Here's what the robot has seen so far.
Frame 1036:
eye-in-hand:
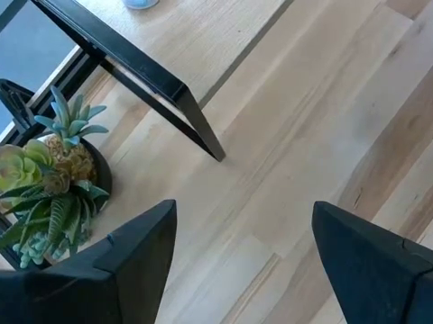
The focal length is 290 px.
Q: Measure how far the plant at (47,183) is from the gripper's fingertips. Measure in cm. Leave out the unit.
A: 20.3
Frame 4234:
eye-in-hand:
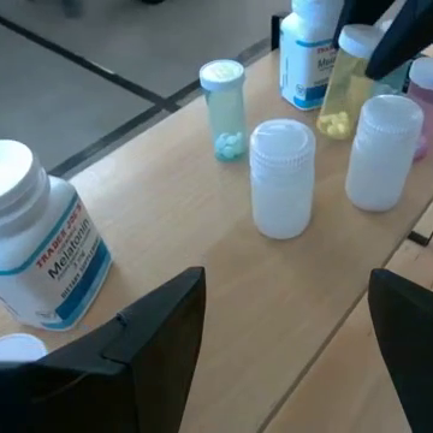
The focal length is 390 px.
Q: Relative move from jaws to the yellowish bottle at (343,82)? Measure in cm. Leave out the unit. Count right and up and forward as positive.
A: [+3.5, +5.3, +12.9]
